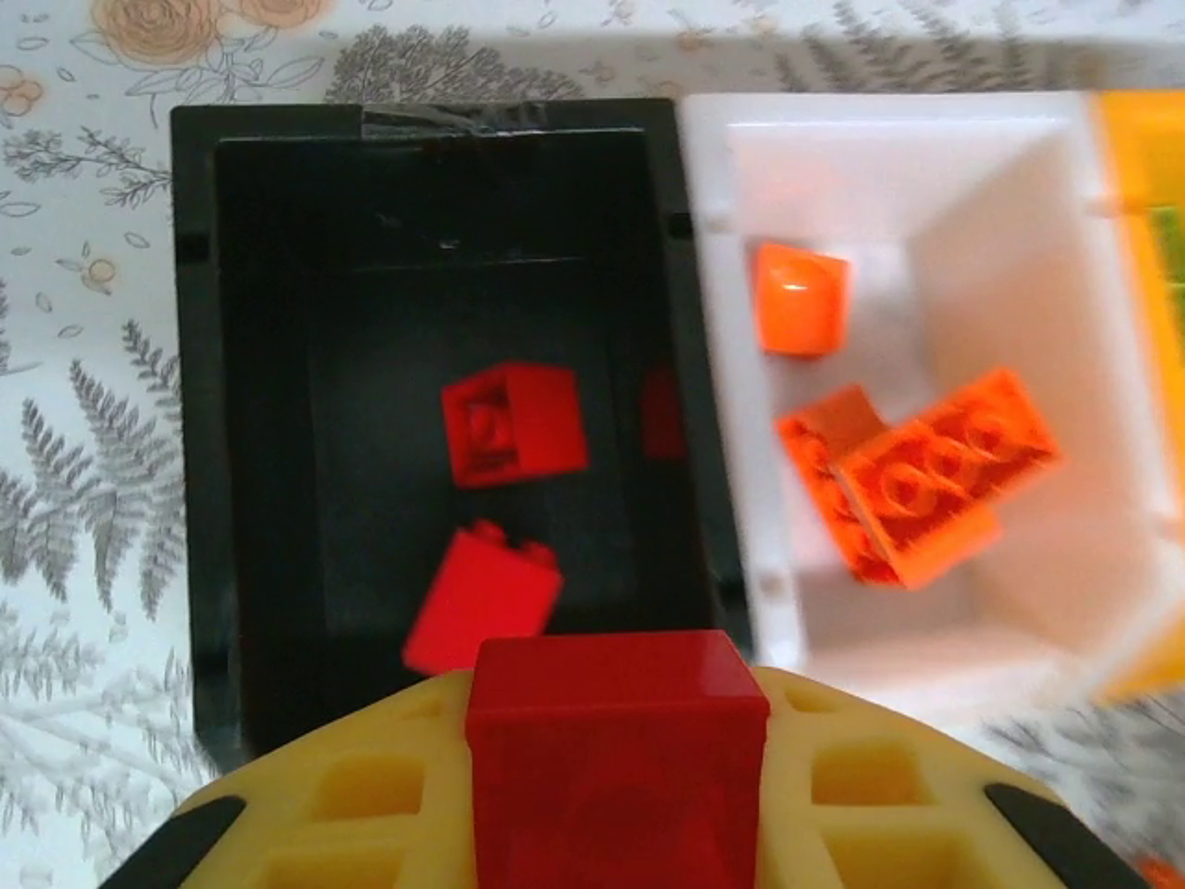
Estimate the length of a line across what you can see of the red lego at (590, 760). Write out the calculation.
Actual size: about 2.4 cm
Edges: (473, 760), (761, 760)
Apparent size = 761 - 473 = 288 px
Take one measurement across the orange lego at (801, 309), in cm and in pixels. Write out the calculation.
Actual size: about 3.6 cm
Edges: (801, 249), (801, 356)
Apparent size = 356 - 249 = 107 px
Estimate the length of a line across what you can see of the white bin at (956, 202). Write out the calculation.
Actual size: about 18.0 cm
Edges: (893, 97), (989, 714)
Apparent size = sqrt((989 - 893)^2 + (714 - 97)^2) = 624 px
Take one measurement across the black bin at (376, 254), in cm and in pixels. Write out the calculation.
Actual size: about 11.7 cm
Edges: (186, 438), (715, 414)
Apparent size = sqrt((715 - 186)^2 + (438 - 414)^2) = 530 px
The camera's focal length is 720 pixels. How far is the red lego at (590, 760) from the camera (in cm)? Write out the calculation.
Depth = focal length * actual size / apparent size = 720 * 2.4 / 288 = 6.0 cm
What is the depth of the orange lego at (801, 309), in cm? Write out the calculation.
Depth = focal length * actual size / apparent size = 720 * 3.6 / 107 = 24.2 cm
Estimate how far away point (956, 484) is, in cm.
20.3
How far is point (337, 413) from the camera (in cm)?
23.0
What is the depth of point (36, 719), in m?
0.208
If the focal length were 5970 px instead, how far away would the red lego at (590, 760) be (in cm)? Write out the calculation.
Depth = focal length * actual size / apparent size = 5970 * 2.4 / 288 = 49.8 cm
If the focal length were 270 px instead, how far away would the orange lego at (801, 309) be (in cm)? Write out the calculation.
Depth = focal length * actual size / apparent size = 270 * 3.6 / 107 = 9.1 cm
